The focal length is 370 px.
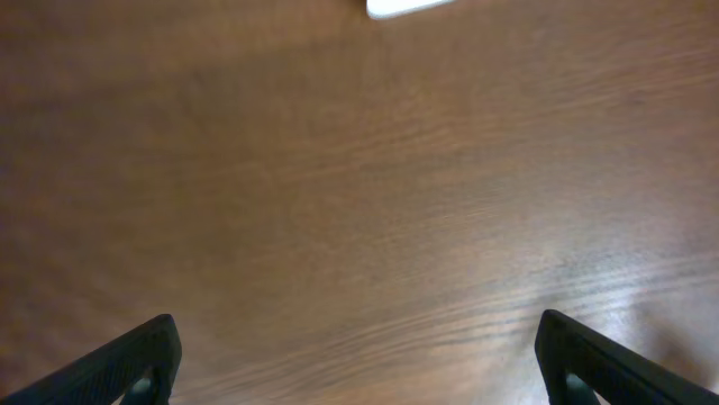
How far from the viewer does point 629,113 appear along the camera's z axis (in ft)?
1.00

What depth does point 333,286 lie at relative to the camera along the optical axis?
0.30 metres

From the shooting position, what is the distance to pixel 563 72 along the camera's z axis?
0.984 feet

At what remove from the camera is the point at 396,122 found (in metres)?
0.29

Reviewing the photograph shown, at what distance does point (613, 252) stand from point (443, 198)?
15.7cm

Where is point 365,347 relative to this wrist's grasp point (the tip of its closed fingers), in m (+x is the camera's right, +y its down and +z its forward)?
(0.005, 0.085, 0.206)

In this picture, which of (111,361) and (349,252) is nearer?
(111,361)

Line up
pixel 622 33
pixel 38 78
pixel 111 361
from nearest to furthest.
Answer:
pixel 111 361 → pixel 38 78 → pixel 622 33

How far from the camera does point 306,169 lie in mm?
291

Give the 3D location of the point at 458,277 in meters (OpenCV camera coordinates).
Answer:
(0.082, 0.062, 0.303)

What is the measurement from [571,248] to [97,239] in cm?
38.7

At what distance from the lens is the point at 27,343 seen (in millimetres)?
284

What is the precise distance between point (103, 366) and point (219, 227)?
230 mm

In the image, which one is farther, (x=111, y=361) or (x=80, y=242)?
(x=80, y=242)

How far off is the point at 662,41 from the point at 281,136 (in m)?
0.33

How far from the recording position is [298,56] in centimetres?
28.6

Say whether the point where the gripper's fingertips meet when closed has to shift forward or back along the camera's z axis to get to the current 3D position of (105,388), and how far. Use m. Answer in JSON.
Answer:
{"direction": "back", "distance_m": 0.027}

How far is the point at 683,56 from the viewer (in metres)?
0.30

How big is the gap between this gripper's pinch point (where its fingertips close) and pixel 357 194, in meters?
0.20

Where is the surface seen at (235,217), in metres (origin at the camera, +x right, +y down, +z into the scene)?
(-0.099, 0.011, 0.290)

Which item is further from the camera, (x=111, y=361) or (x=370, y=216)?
(x=370, y=216)

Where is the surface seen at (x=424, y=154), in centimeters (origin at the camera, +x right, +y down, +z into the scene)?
(5.1, -3.9, 29.6)

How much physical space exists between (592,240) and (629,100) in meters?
0.12

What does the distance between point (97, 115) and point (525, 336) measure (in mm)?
391

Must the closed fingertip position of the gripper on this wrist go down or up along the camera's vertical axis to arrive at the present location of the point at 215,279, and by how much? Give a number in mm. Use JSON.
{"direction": "down", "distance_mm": 27}

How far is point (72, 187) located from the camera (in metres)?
0.28

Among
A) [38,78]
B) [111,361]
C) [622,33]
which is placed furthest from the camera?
[622,33]
